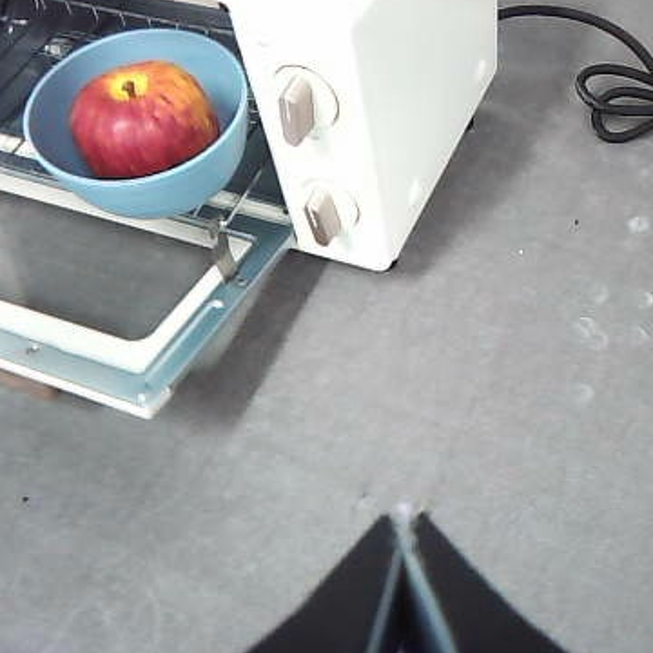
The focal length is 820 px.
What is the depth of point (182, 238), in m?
0.556
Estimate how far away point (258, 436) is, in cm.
48.6
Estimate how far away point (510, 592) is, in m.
0.424
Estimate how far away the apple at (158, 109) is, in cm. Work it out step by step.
Actual span ≈ 7.2 cm
Edges: (79, 149), (203, 87)
Span in pixels = sqrt((203 - 79)^2 + (149 - 87)^2) = 139 px
Distance = focal length * actual span / span in pixels = 820 * 7.2 / 139 = 42.5 cm
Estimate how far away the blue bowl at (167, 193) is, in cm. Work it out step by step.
Actual span ≈ 11.4 cm
Edges: (24, 123), (247, 123)
Span in pixels = 247 - 24 = 223 px
Distance = focal length * actual span / span in pixels = 820 * 11.4 / 223 = 41.9 cm
